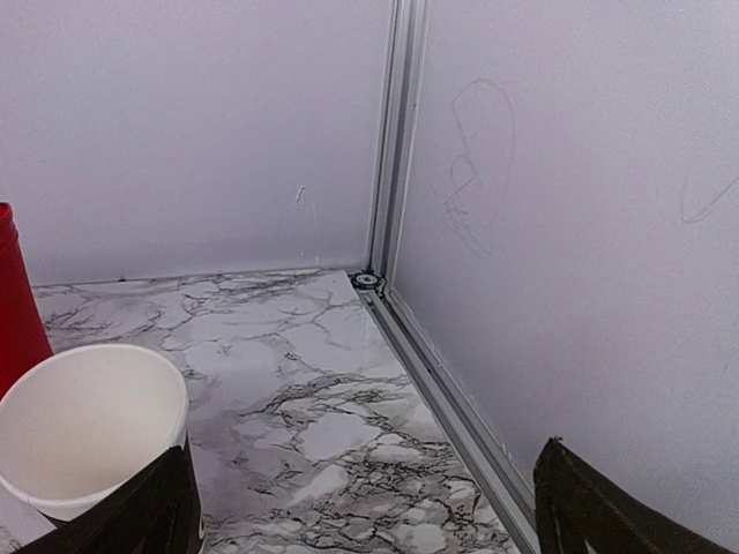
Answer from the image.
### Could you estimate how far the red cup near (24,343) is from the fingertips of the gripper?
About 251 mm.

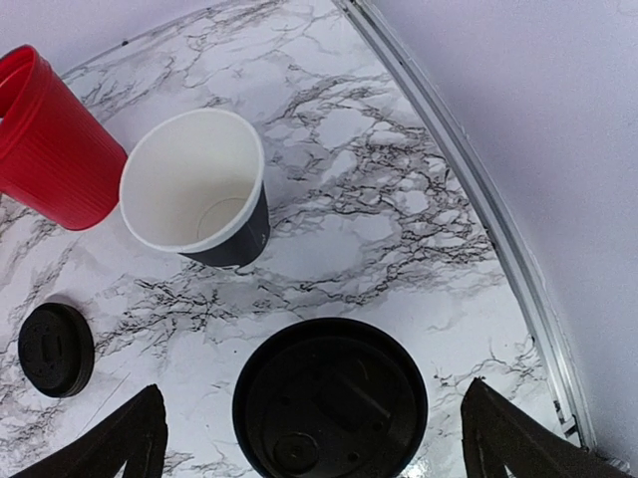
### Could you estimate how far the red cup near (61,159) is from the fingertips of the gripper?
About 255 mm.

